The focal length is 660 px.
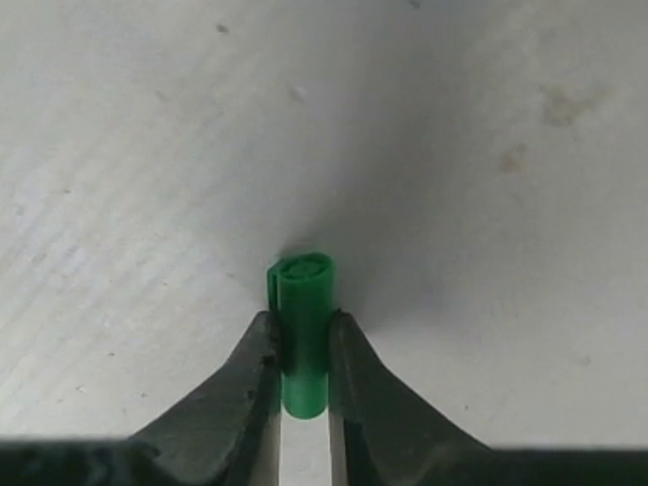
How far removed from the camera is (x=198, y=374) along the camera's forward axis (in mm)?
165

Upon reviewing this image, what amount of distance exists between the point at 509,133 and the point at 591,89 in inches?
0.61

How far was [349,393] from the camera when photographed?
97mm

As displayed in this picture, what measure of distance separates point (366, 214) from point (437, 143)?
2.1cm

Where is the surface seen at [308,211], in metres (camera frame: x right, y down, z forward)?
(-0.003, -0.006, 0.135)

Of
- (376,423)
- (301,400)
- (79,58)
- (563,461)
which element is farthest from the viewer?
(301,400)

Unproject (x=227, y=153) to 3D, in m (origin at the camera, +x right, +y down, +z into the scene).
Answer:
(-0.019, -0.017, 0.129)

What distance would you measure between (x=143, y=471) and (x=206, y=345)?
124mm

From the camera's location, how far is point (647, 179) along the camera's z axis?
0.123m

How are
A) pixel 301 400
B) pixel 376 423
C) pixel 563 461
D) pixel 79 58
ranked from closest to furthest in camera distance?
1. pixel 563 461
2. pixel 376 423
3. pixel 79 58
4. pixel 301 400

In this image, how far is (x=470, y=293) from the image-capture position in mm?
142

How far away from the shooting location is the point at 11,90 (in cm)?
12.6

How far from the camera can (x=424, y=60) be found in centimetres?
11.5

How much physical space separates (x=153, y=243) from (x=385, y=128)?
0.057 metres

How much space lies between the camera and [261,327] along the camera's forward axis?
0.428 feet

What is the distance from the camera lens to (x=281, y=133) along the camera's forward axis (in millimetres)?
126

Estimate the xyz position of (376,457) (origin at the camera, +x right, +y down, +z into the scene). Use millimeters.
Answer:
(6, 23, 70)

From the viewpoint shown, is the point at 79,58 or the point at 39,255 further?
the point at 39,255

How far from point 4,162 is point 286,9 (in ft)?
0.223

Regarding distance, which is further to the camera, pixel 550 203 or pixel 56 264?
pixel 56 264

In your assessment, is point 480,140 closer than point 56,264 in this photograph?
Yes

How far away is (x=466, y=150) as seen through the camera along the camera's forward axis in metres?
0.124

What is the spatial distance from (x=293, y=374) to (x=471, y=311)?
0.041 metres
